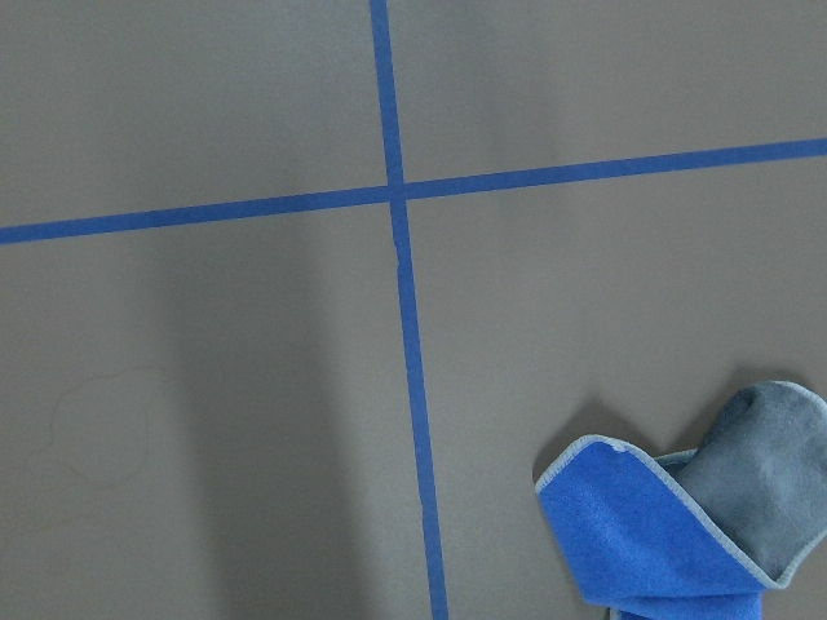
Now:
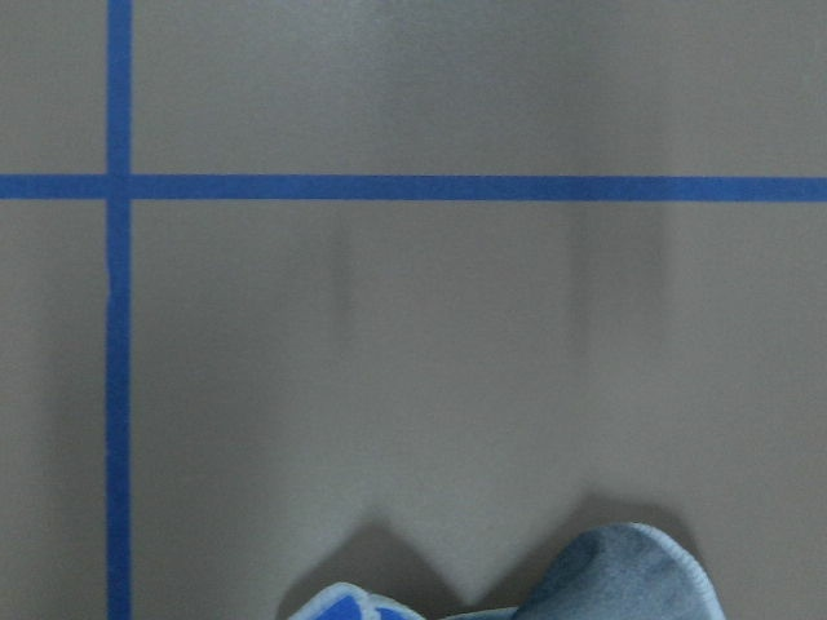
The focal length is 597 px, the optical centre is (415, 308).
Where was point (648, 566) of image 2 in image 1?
[790, 402]
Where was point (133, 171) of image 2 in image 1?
[405, 181]
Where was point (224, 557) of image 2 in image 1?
[492, 433]
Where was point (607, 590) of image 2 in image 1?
[767, 418]
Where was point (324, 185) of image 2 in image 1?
[536, 174]
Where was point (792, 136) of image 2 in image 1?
out of view
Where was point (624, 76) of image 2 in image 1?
[734, 76]
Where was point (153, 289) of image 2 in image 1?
[428, 257]
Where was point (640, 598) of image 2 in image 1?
[788, 421]
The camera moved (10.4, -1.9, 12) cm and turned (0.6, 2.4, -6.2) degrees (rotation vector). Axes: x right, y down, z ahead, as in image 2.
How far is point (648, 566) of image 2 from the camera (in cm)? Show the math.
In image 1: (790, 402)
Lens distortion: small
Without the rotation = (790, 402) rotated by (-0.6, -2.4, 6.2) degrees = (744, 444)
Parallax in y = 444 - 566 = -122 px
Pixels from centre = 444 - 308 = 136 px
Depth = (focal length * move down - pixels from centre * move ahead) / parallax = (597 * (-1.9) - 136 * 12) / (-122) = (-1134.3 - 1632) / (-122) = -2766.3 / (-122) = 22.7 cm
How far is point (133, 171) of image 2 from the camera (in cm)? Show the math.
In image 1: (405, 181)
Lens distortion: small
Without the rotation = (405, 181) rotated by (-0.6, -2.4, 6.2) degrees = (393, 186)
Parallax in x = 393 - 133 = 260 px
Pixels from centre = 393 - 415 = -22 px
Depth = (focal length * move right - pixels from centre * move ahead) / parallax = (597 * 10.4 - (-22) * 12) / 260 = (6208.8 - (-264)) / 260 = 6472.8 / 260 = 24.9 cm
